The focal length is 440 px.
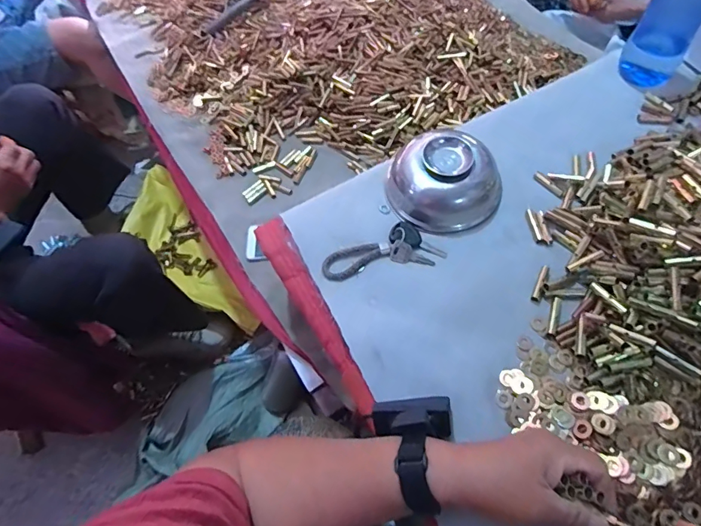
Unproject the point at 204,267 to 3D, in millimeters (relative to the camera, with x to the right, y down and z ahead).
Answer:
(-364, 9, 1157)

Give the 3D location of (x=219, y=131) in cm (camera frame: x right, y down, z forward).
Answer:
(-26.0, -26.5, 91.7)

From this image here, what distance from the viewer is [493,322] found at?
456 millimetres

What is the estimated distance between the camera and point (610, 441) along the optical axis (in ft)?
1.247

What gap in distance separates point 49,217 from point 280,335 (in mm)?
1155

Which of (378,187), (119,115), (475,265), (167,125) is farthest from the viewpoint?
(119,115)

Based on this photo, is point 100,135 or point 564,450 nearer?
point 564,450

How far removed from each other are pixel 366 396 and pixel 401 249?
0.165 m

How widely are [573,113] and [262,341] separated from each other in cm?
81.8

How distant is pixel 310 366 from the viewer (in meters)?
0.672

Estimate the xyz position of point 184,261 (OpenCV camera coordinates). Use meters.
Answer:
(-0.420, -0.006, 1.177)

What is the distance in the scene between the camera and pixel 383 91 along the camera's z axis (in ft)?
2.751

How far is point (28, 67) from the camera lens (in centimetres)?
118.9

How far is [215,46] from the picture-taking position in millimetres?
1017

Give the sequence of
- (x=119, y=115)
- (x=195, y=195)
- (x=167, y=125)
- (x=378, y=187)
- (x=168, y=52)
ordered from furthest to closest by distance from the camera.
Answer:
1. (x=119, y=115)
2. (x=168, y=52)
3. (x=167, y=125)
4. (x=195, y=195)
5. (x=378, y=187)

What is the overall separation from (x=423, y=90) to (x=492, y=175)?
392 mm

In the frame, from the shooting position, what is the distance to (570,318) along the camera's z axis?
1.463ft

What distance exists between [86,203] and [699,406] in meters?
1.267

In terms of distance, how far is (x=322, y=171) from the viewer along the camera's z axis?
2.788 feet

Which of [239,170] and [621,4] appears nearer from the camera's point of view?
[239,170]

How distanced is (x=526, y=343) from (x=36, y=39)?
142.1 cm

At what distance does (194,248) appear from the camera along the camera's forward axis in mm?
1186
